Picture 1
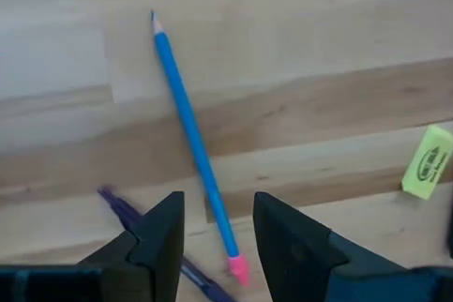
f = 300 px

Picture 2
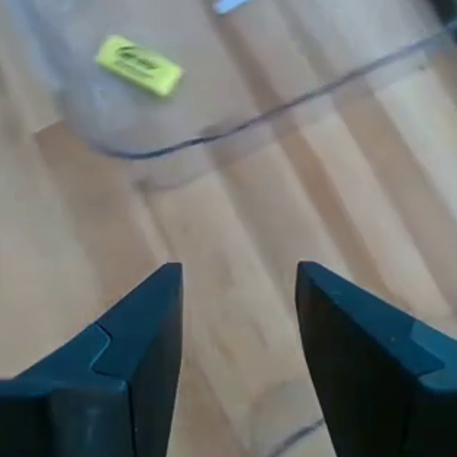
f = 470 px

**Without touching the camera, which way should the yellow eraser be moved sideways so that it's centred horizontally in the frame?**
Right.

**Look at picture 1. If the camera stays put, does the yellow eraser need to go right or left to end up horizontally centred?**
Left.

